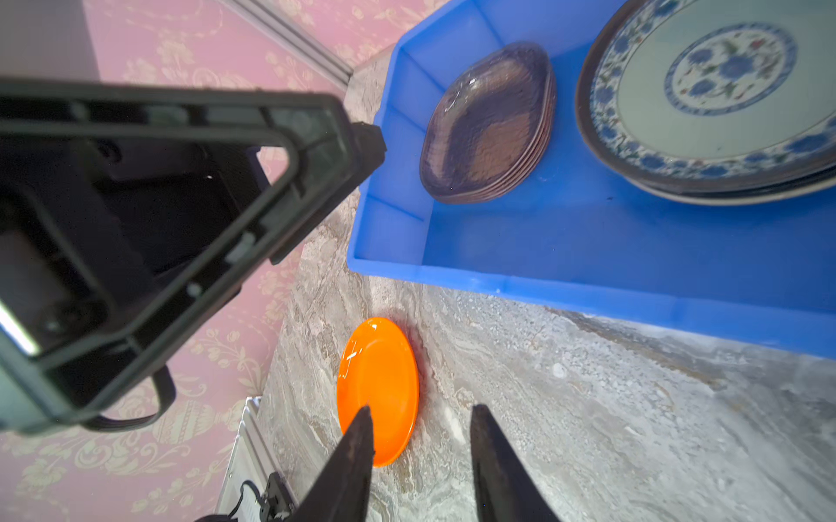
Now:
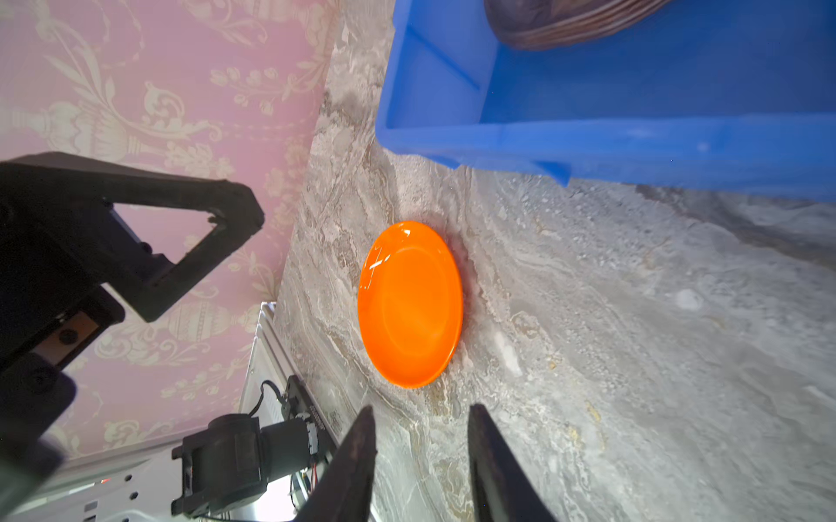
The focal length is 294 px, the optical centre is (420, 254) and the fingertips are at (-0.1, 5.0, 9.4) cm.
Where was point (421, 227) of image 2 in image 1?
[387, 322]
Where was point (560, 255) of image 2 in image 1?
[483, 341]
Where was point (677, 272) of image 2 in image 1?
[551, 351]
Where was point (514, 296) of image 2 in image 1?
[456, 375]
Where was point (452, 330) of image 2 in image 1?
[411, 408]
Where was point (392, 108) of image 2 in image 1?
[360, 244]
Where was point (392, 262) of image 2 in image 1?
[365, 353]
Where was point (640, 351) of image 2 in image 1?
[537, 412]
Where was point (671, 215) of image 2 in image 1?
[543, 311]
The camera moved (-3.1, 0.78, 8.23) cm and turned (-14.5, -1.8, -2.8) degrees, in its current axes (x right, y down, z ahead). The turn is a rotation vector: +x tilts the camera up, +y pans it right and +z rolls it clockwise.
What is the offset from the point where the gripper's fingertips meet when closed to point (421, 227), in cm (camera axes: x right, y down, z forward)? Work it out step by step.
In image 1: (387, 322)
Lens distortion: small
Corrected for the turn = (387, 322) rotated by (14.5, 1.8, 2.8) degrees = (396, 245)
Disparity in x = 396 − 421 = -25 px
Pixels from centre = 396 − 420 = -24 px
Depth = (focal length × move right − pixels from centre × move ahead) ÷ disparity = (294 × (-3.1) − (-24) × 8.23) ÷ (-25) = (-911.4 − (-197.52)) ÷ (-25) = -713.88 ÷ (-25) = 28.6 cm
Right of the camera ≈ 0.1 cm
Down from the camera ≈ -2.4 cm
From the fingertips = (right, down, depth) − fingertips = (0.1, -2.4, 28.6) − (-0.1, 5.0, 9.4) = (0.2, -7.4, 19.2) cm
Between the fingers? no
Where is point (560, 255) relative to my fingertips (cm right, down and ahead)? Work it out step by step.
In image 1: (483, 341)
Lens distortion: small
Corrected for the turn = (483, 341) rotated by (14.5, 1.8, 2.8) degrees = (488, 268)
Disparity in x = 488 − 560 = -72 px
Pixels from centre = 488 − 420 = 68 px
Depth = (focal length × move right − pixels from centre × move ahead) ÷ disparity = (294 × (-3.1) − 68 × 8.23) ÷ (-72) = (-911.4 − 559.64) ÷ (-72) = -1471.04 ÷ (-72) = 20.4 cm
Right of the camera = (x − centre x) × depth ÷ focal length = (560 − 420) × 20.4 ÷ 294 = 9.7 cm
Down from the camera = (y − centre y) × depth ÷ focal length = (255 − 254) × 20.4 ÷ 294 = 0.1 cm
From the fingertips = (right, down, depth) − fingertips = (9.7, 0.1, 20.4) − (-0.1, 5.0, 9.4) = (9.8, -4.9, 11.0) cm
Between the fingers? no
